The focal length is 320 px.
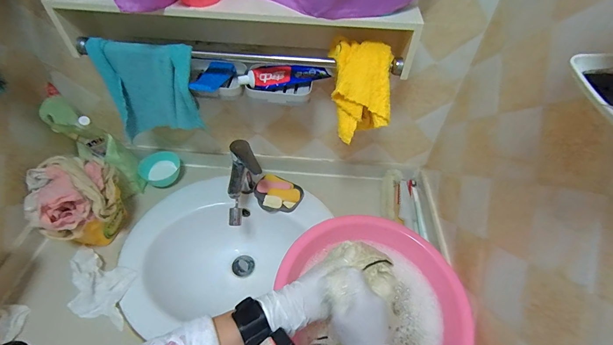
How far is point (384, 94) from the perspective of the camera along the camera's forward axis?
518 mm

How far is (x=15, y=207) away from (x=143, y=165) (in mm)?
269

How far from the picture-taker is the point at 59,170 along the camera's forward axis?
624mm

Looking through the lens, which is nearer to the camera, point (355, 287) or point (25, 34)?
point (355, 287)

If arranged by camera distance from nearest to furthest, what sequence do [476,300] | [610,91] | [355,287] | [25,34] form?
[610,91] < [355,287] < [476,300] < [25,34]

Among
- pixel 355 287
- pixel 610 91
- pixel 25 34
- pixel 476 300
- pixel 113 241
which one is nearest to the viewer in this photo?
pixel 610 91

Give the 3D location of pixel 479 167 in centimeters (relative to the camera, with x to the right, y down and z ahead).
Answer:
(31.7, -0.8, 58.6)

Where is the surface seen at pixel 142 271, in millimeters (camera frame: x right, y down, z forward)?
(-379, 229, 738)

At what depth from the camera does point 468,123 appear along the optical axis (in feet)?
2.096

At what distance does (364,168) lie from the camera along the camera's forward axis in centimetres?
87.1

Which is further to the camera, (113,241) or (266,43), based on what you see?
(113,241)

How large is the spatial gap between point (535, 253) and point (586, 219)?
9.3 cm

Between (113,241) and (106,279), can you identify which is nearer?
(106,279)

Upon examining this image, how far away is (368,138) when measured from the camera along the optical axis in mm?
835

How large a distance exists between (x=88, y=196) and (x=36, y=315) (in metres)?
0.264

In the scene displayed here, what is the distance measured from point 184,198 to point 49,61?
0.413 m

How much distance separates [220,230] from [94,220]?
0.928 ft

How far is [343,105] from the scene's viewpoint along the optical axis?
0.533 metres

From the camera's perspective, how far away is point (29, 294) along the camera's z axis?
2.138ft

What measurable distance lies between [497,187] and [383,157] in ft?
1.156

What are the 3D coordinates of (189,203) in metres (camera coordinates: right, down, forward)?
(-0.296, 0.078, 0.809)

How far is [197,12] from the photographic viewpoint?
19.99 inches

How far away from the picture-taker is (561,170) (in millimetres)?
390
